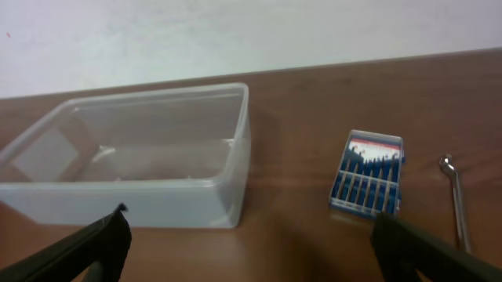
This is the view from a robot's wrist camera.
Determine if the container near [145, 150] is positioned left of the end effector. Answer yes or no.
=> Yes
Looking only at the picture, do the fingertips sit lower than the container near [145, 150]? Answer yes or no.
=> Yes
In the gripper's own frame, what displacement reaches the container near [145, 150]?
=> Left: 18.1 cm, then down: 12.7 cm, then forward: 32.0 cm
